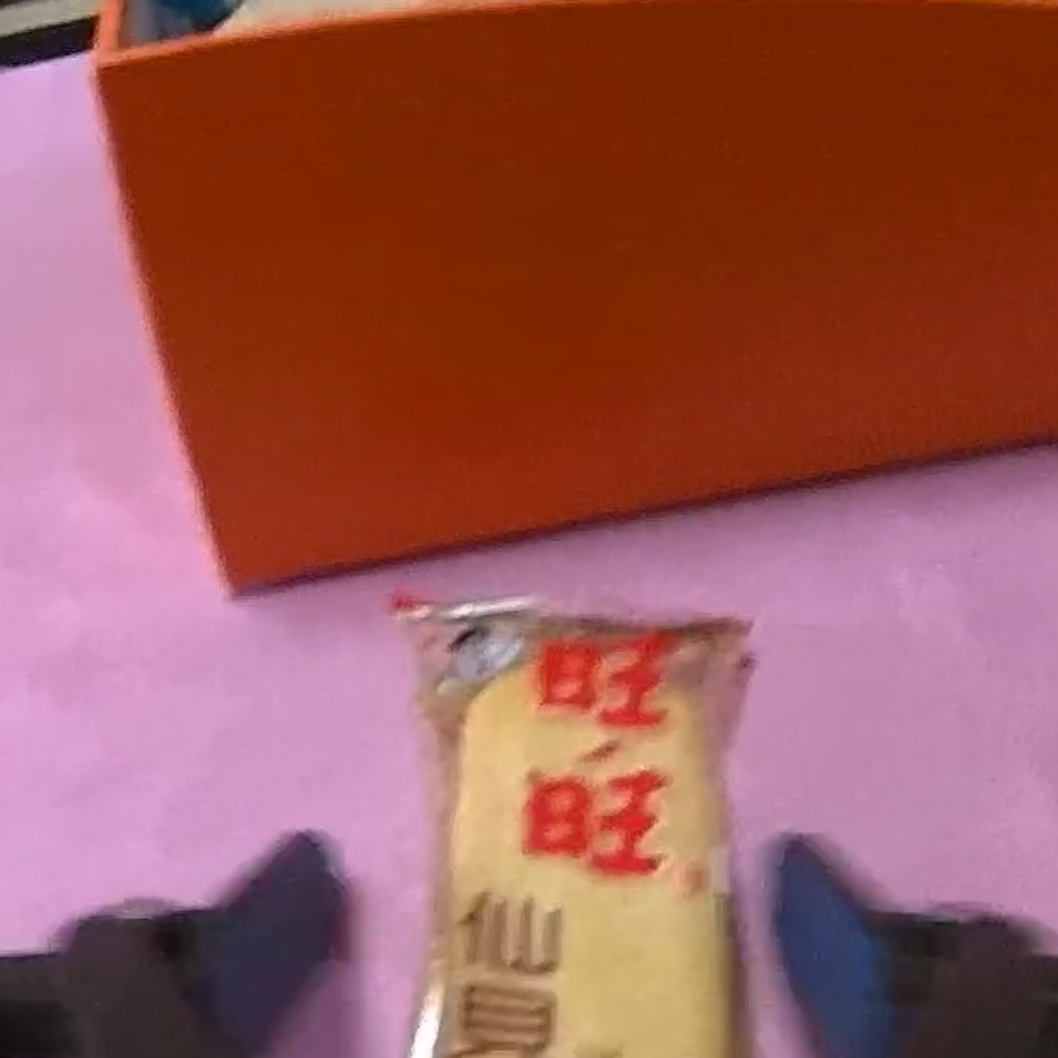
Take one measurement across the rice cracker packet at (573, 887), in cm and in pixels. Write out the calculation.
Physical span ≈ 3.8 cm
Opposite edges: (434, 887), (732, 888)
Span in pixels = √((732 - 434)² + (888 - 887)²) = 298 px
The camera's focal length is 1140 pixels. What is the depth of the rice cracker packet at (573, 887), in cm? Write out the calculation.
Depth = focal length · physical span / span in pixels = 1140 · 3.8 / 298 = 14.5 cm
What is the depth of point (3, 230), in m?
0.286
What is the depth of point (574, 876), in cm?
14.1
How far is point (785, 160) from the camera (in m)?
0.163
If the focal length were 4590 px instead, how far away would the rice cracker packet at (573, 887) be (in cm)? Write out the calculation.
Depth = focal length · physical span / span in pixels = 4590 · 3.8 / 298 = 58.5 cm
